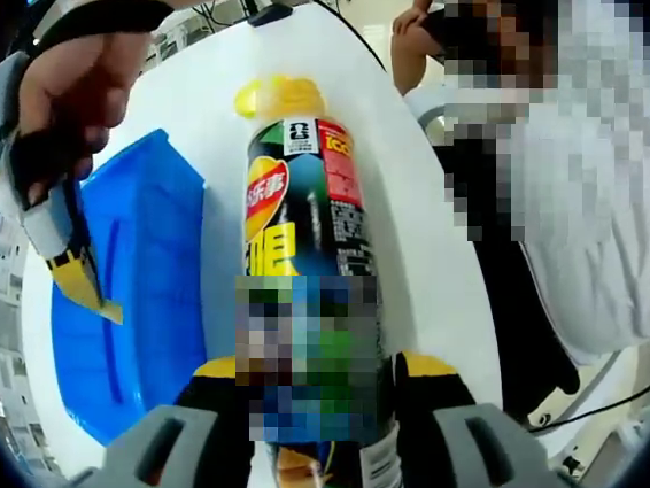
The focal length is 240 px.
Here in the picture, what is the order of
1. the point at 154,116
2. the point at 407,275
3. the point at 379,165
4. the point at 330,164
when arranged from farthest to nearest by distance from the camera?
the point at 154,116 → the point at 379,165 → the point at 407,275 → the point at 330,164

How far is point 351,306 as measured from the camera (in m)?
0.084

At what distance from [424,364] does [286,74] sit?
1.004ft

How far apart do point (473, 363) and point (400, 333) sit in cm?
5.7

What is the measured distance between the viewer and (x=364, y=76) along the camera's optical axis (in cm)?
21.2

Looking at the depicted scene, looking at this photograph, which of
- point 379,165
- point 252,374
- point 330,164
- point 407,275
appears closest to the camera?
point 252,374

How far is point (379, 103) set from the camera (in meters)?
0.195

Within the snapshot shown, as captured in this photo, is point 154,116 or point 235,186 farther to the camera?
point 154,116

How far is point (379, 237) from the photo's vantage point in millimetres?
157

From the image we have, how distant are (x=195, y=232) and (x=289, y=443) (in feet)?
0.532

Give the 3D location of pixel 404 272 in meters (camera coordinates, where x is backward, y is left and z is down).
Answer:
(-0.147, -0.050, 0.018)

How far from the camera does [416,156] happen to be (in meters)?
0.171

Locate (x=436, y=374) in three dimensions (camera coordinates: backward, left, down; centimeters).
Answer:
(-8.1, -4.6, 5.4)

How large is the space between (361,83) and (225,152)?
15.4cm

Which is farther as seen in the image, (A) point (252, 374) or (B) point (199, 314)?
(B) point (199, 314)

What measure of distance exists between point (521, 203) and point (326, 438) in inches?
9.36

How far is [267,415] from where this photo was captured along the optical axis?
0.224 feet

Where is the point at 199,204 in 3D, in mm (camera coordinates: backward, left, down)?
(-183, 106, -33)

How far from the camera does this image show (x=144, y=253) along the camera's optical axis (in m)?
0.107

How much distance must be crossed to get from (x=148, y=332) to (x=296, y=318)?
0.289 feet

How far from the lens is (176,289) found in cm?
13.4

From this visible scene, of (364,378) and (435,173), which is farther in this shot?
(435,173)

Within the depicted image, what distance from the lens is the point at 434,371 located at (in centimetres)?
8.3
